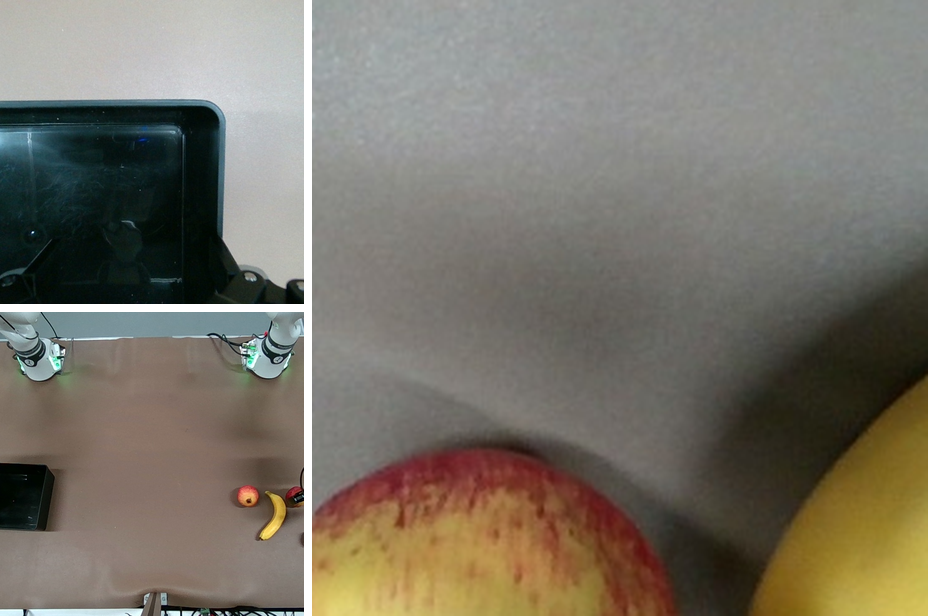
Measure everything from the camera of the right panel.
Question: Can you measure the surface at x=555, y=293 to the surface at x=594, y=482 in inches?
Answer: 1.4 inches

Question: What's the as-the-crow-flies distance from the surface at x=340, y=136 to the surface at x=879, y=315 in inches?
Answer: 4.0 inches

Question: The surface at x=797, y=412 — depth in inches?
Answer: 7.1 inches

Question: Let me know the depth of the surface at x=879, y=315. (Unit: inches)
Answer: 7.1 inches

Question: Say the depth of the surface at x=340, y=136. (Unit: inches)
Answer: 6.5 inches

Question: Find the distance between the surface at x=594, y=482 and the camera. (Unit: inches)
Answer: 7.1 inches

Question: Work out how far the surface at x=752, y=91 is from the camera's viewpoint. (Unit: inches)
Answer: 6.7 inches

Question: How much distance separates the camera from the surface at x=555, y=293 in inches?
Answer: 6.8 inches

